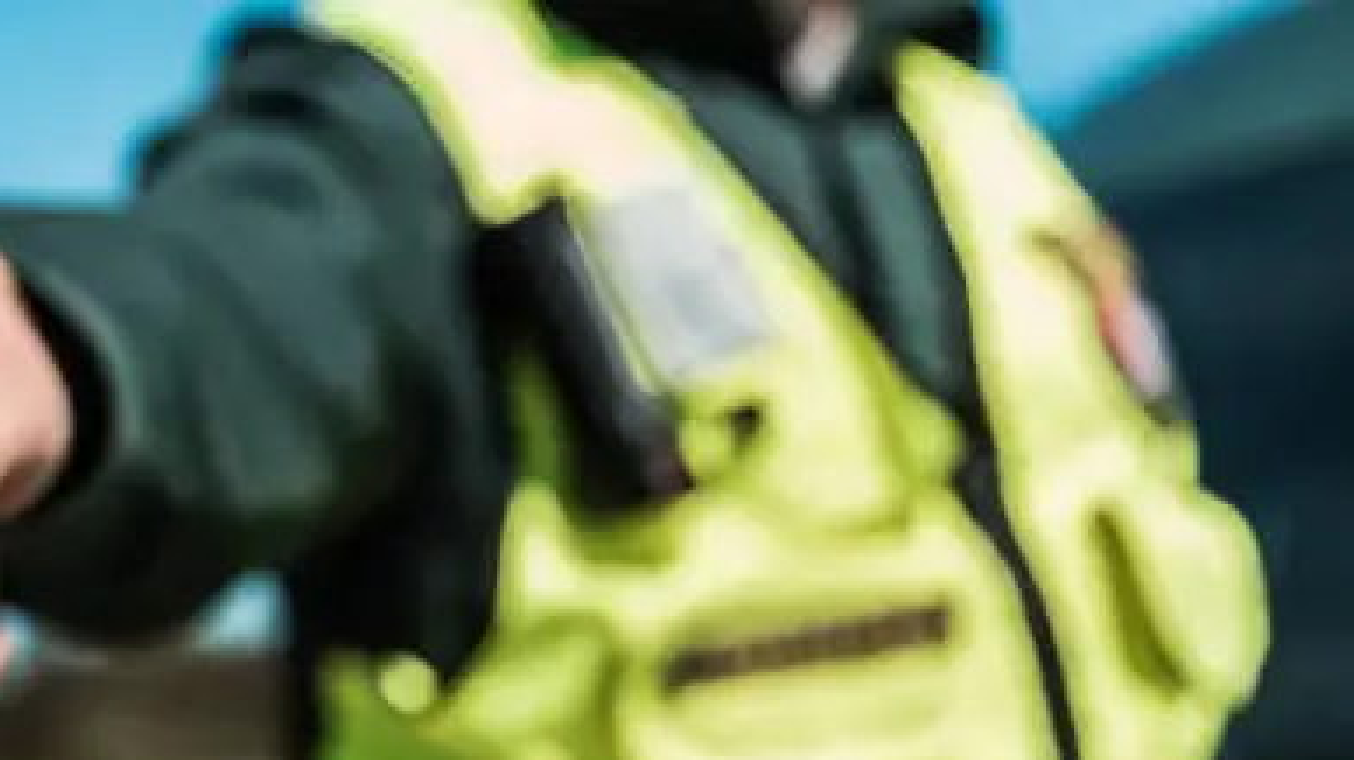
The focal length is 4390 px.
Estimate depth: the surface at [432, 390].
1627 mm
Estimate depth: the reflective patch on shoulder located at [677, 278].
1682 mm
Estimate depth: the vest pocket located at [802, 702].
1698 mm
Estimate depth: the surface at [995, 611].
1725 mm
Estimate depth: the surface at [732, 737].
1692 mm
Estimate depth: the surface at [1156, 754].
1789 mm
